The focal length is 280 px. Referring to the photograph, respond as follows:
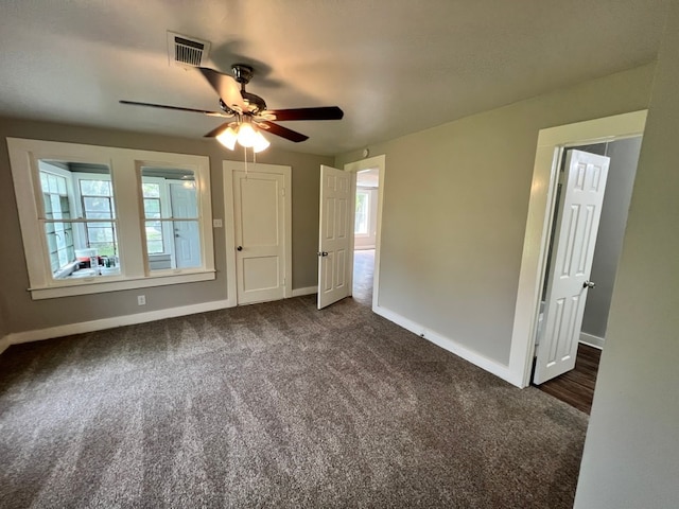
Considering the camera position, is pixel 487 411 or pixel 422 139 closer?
pixel 487 411

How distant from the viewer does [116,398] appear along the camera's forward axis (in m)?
2.15

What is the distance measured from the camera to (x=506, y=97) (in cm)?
210

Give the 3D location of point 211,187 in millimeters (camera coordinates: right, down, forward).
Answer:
(-1664, -877, 3705)

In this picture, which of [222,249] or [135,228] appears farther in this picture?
[222,249]

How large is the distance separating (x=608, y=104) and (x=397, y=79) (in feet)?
4.30

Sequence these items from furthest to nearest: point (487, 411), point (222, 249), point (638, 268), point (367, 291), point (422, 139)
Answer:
point (367, 291) > point (222, 249) > point (422, 139) > point (487, 411) > point (638, 268)

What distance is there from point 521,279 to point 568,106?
4.13 feet

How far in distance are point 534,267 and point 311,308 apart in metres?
2.75

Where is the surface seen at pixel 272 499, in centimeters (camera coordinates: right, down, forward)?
(-34, 123, 142)

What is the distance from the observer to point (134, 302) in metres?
3.46

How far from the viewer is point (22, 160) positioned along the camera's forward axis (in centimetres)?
278

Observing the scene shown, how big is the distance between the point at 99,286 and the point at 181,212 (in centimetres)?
128

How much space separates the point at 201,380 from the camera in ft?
7.80

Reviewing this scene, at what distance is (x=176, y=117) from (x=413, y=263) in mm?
2834

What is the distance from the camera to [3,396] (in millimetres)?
2150

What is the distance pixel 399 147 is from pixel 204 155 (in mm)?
2442

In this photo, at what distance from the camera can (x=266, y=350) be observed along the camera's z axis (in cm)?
288

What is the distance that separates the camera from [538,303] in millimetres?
2240

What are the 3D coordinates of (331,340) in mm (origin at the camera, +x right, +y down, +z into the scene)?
(-87, 940, 3096)

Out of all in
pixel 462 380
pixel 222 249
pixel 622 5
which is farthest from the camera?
pixel 222 249

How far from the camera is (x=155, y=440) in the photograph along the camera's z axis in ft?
5.79
